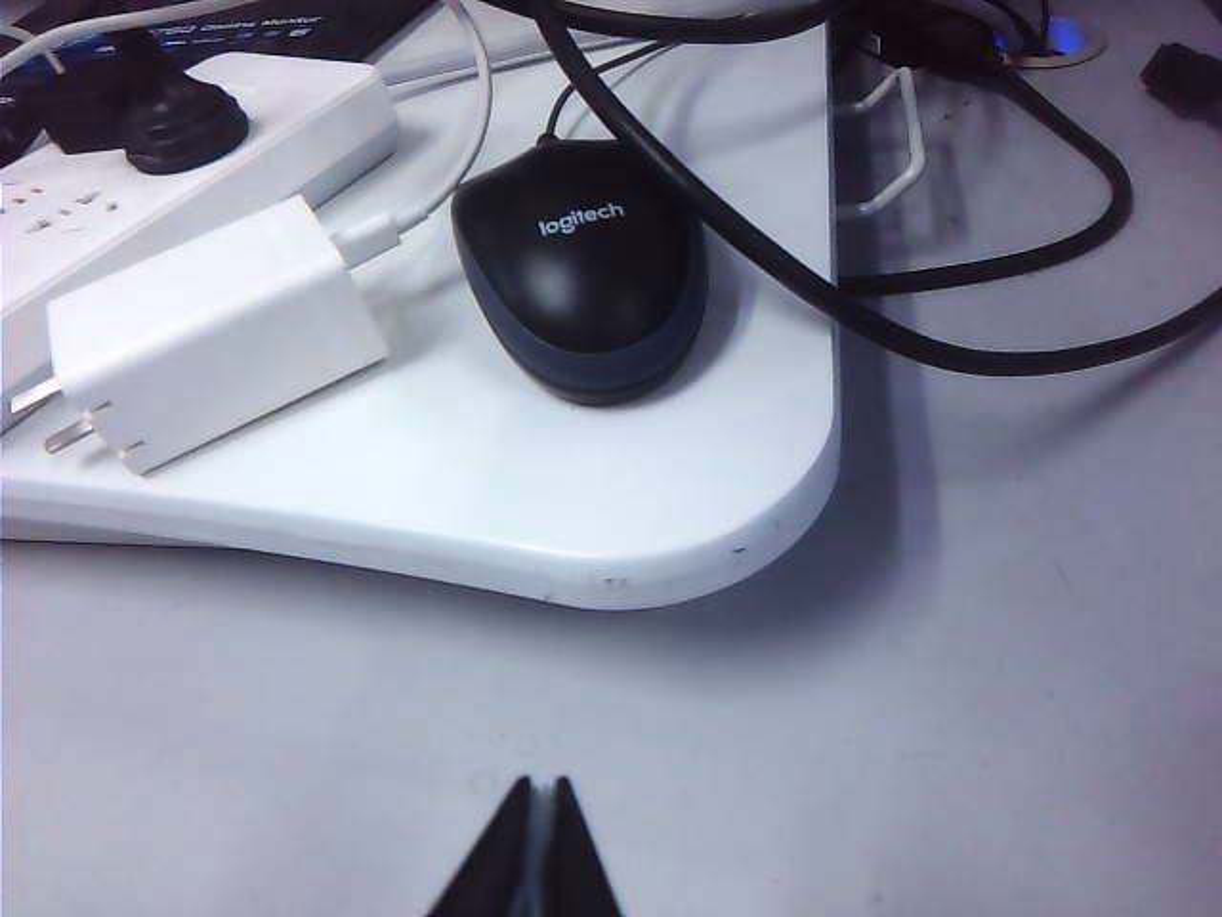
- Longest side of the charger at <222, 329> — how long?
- approximately 0.067 m
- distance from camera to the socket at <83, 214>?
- approximately 0.247 m
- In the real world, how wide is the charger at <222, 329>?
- approximately 0.047 m
